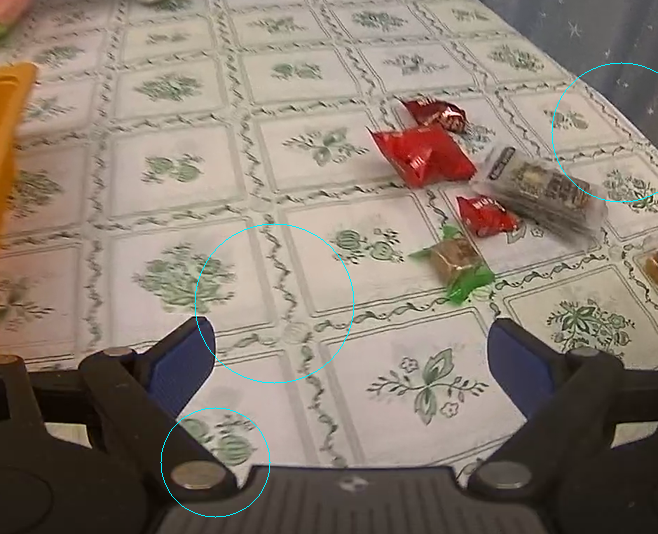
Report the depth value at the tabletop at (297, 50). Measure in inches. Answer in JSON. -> {"estimate_in": 15.9}
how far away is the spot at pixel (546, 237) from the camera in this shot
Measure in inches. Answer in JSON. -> {"estimate_in": 11.6}
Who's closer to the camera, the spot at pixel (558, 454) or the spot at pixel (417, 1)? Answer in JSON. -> {"estimate": "spot at pixel (558, 454)"}
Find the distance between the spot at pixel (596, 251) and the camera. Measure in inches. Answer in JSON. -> {"estimate_in": 11.5}
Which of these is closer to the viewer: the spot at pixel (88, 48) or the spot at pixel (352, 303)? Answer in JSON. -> {"estimate": "spot at pixel (352, 303)"}
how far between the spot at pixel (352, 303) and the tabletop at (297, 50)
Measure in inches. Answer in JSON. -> {"estimate_in": 9.7}
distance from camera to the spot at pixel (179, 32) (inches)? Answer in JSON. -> {"estimate_in": 16.5}
